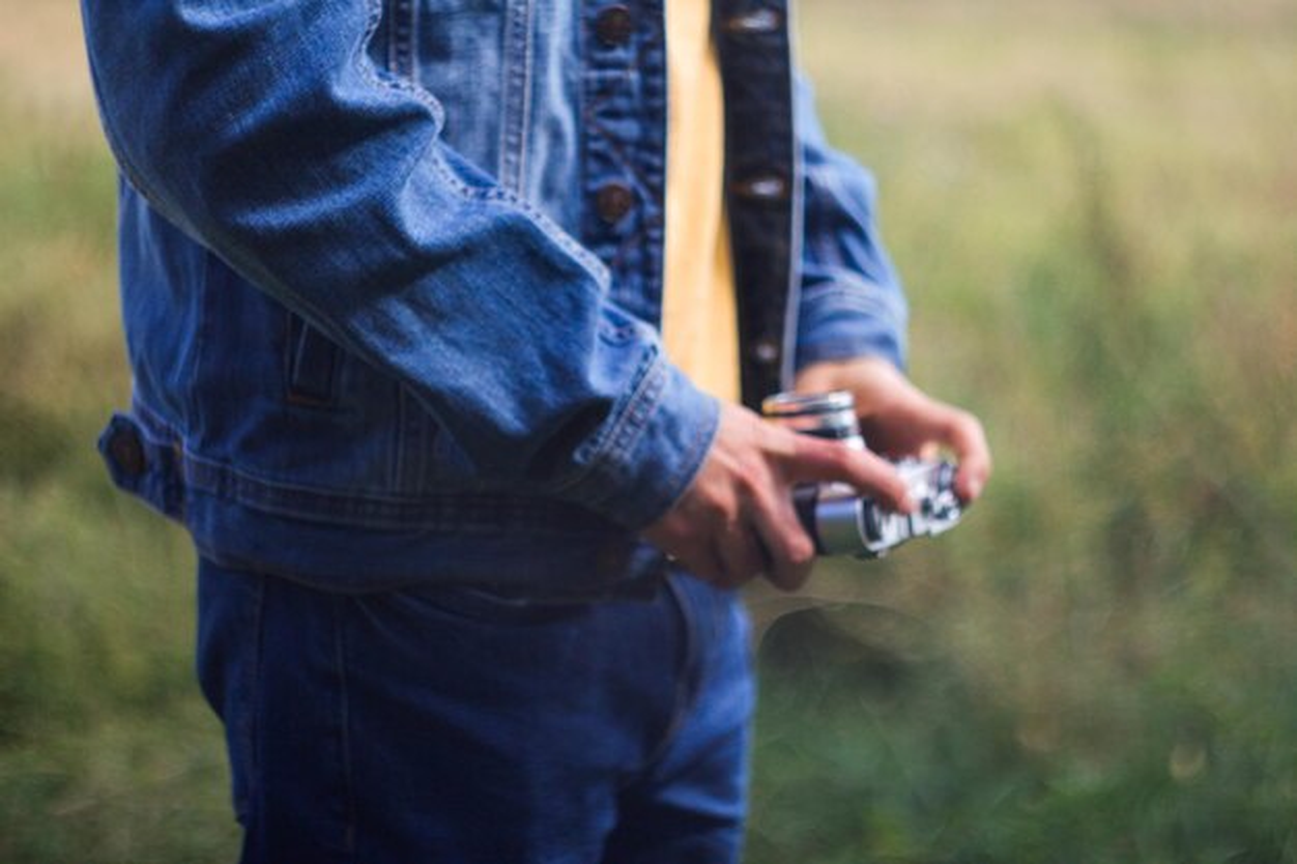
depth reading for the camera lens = 1.8 m.
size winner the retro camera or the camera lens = The retro camera.
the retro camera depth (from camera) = 1.8 m.
